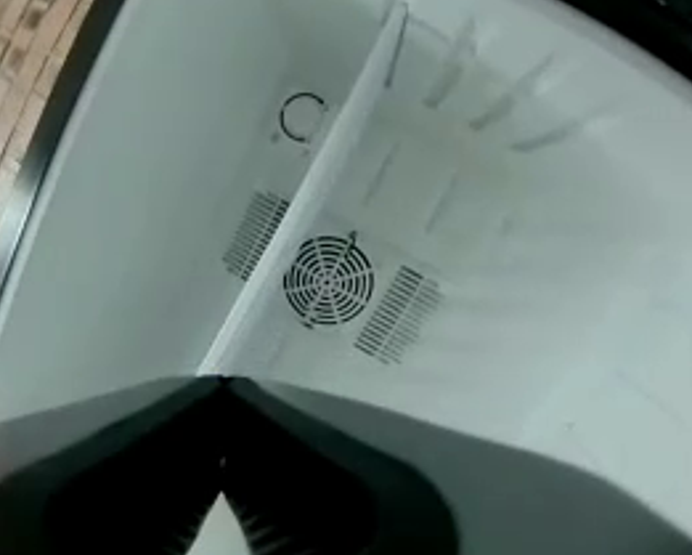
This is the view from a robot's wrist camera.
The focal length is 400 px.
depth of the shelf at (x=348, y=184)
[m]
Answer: approximately 0.363 m
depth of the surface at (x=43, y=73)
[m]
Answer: approximately 0.481 m
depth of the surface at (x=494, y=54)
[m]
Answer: approximately 0.191 m
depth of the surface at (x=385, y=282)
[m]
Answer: approximately 0.382 m
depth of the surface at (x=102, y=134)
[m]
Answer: approximately 0.174 m
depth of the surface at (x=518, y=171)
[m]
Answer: approximately 0.352 m
